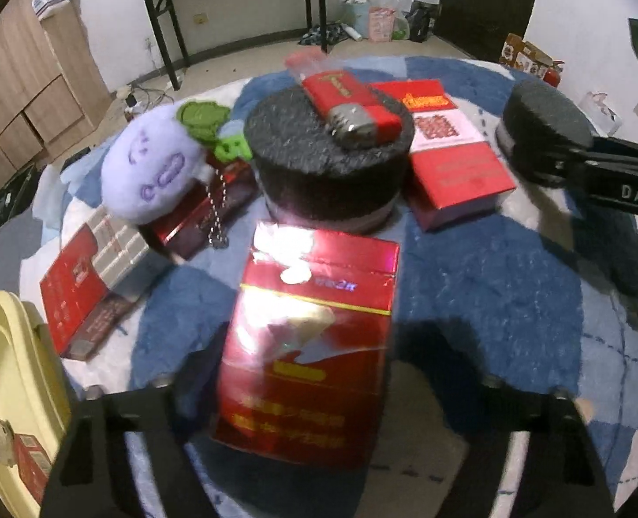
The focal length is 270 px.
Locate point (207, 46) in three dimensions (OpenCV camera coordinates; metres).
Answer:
(-0.774, -1.442, 1.303)

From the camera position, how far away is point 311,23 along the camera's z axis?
4.460 feet

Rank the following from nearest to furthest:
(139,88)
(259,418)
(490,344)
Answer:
(259,418) → (490,344) → (139,88)

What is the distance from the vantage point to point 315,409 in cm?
9.0

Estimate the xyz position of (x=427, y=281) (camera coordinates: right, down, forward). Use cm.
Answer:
(6.3, 1.3, 14.8)

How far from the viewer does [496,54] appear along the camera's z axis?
1.119m

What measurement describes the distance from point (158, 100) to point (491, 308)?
1691 mm

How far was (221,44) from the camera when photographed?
1333 mm

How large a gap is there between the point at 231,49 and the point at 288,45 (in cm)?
39.8

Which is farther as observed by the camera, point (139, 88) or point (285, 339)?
point (139, 88)

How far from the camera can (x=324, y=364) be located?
3.75 inches

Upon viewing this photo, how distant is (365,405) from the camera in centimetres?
9.0

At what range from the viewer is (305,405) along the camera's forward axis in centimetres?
9.0

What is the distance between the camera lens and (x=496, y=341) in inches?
5.29

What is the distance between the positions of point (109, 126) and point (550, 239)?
5.985 feet

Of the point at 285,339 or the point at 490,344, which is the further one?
the point at 490,344

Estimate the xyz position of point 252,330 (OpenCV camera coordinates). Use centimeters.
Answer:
(-2.6, 2.7, 10.0)

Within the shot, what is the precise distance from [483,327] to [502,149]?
0.500 ft

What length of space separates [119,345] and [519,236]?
26.7 centimetres

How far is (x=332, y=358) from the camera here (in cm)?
9.6

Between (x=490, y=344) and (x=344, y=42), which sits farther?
(x=344, y=42)

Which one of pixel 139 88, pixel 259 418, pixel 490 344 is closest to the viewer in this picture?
pixel 259 418

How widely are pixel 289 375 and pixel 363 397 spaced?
0.096 feet
